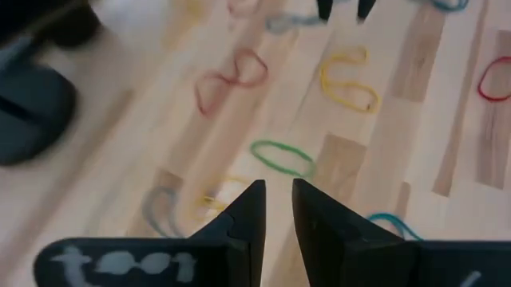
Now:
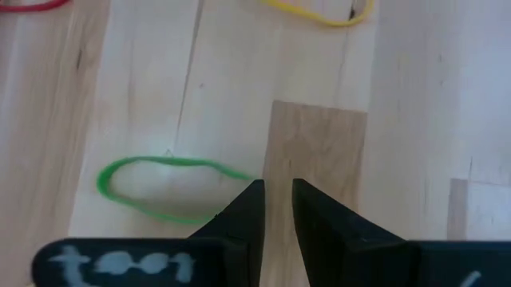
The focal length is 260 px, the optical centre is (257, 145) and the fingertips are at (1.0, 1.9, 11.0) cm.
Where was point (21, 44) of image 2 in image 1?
[235, 96]
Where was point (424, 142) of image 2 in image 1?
[392, 165]
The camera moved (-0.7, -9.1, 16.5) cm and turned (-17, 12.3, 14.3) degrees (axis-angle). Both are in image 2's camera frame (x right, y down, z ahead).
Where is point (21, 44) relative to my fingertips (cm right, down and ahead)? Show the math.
Match in image 1: (235, 96)
Lens distortion: small
With the camera's turn undone = (235, 96) rotated by (17, -12.3, -14.3) degrees = (147, 20)
Shift in x = 147 - 21 = 126 px
Pixels from centre = 147 - 257 = -110 px
Depth = (focal length × move right - pixels from centre × move ahead) / shift = (260 × (-0.7) - (-110) × 16.5) / 126 = (-182 - (-1815)) / 126 = 1633 / 126 = 13.0 cm
Right of the camera ≈ -11.9 cm
Down from the camera ≈ -5.2 cm
Offset = (right, down, depth) - fingertips = (-11.9, -5.2, 13.0) - (1.0, 1.9, 11.0) = (-12.9, -7.1, 2.0) cm
Would closing now pinch that exact spot? no
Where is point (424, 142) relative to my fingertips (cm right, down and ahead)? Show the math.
Match in image 1: (392, 165)
Lens distortion: small
With the camera's turn undone = (392, 165) rotated by (17, -12.3, -14.3) degrees = (322, 63)
Shift in x = 322 - 424 = -102 px
Pixels from centre = 322 - 257 = 65 px
Depth = (focal length × move right - pixels from centre × move ahead) / shift = (260 × (-0.7) - 65 × 16.5) / (-102) = (-182 - 1072.5) / (-102) = -1254.5 / (-102) = 12.3 cm
Right of the camera = (x - centre x) × depth / focal length = (424 - 257) × 12.3 / 260 = 7.9 cm
Down from the camera = (y - centre y) × depth / focal length = (142 - 145) × 12.3 / 260 = -0.1 cm
Offset = (right, down, depth) - fingertips = (7.9, -0.1, 12.3) - (1.0, 1.9, 11.0) = (6.9, -2.0, 1.3) cm
Would closing now pinch that exact spot? no
